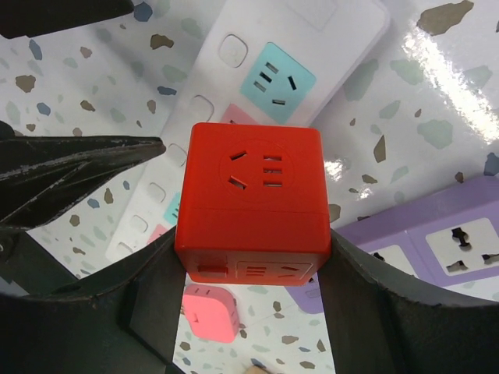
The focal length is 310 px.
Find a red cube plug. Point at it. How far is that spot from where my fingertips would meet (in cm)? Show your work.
Where the fingertips would meet: pixel (252, 228), depth ≈ 14.9 cm
Red cube plug: pixel (249, 195), depth ≈ 12.0 cm
Forward = object depth - fingertip depth = 12.0 - 14.9 = -2.9 cm
Right of the fingertips ≈ -0.1 cm
Down from the fingertips ≈ -1.7 cm
Total distance = sqrt(forward^2 + right^2 + down^2) = sqrt((-2.9)^2 + (-0.1)^2 + (-1.7)^2) = 3.4 cm
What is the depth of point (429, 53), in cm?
17.0
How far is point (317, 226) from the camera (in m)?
0.116
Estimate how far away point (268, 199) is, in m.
0.120
